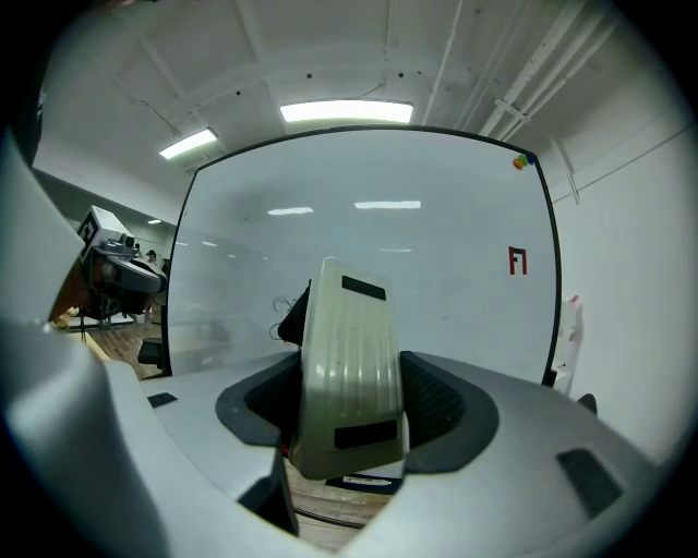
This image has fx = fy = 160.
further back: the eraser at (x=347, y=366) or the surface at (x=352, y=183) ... surface at (x=352, y=183)
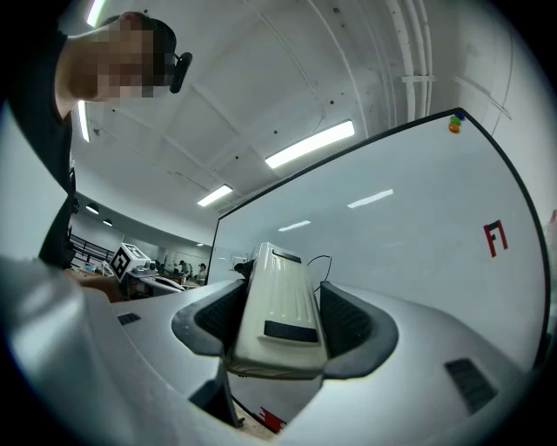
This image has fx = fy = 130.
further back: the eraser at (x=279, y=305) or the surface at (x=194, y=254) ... surface at (x=194, y=254)
